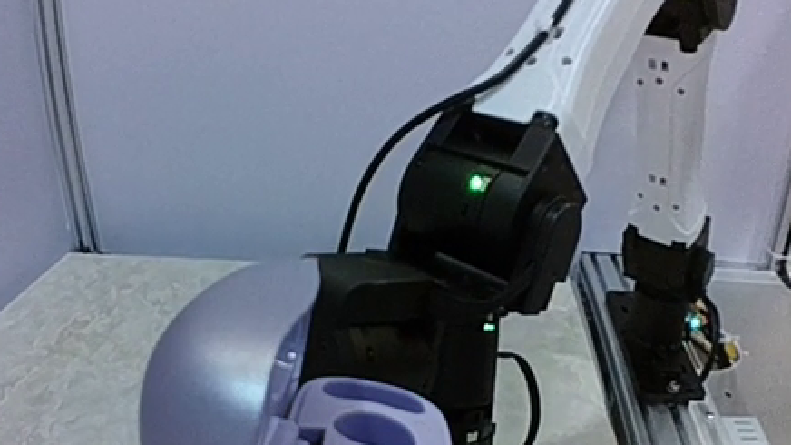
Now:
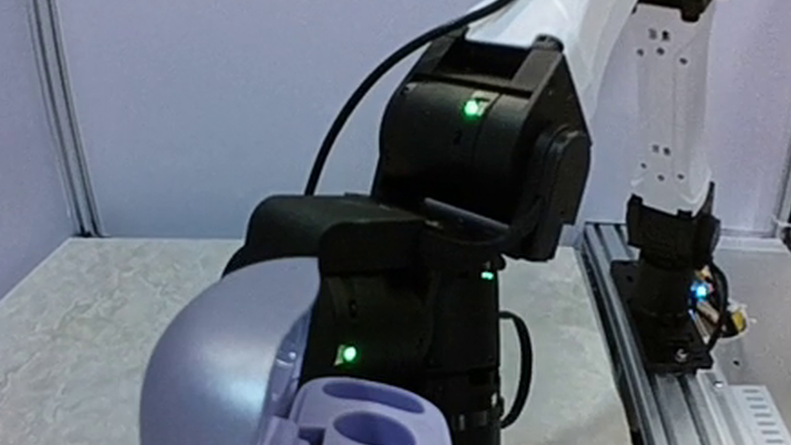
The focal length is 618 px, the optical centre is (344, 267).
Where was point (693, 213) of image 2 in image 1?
[688, 245]
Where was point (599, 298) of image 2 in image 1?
[594, 328]
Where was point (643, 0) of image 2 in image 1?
[645, 37]
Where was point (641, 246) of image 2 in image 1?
[636, 277]
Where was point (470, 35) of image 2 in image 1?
moved
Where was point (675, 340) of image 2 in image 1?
[668, 371]
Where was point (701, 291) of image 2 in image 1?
[695, 323]
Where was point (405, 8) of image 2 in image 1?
[409, 35]
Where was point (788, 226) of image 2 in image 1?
[783, 258]
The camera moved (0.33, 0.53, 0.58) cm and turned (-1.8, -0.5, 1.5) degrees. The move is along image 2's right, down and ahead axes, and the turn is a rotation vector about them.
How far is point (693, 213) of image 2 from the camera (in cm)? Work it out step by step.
Match in image 1: (688, 245)
Lens distortion: too large to triangulate
Depth by eye: about 47.0 cm
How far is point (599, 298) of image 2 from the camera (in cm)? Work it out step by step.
Match in image 1: (594, 328)
Lens distortion: too large to triangulate
Depth by eye: about 63.4 cm
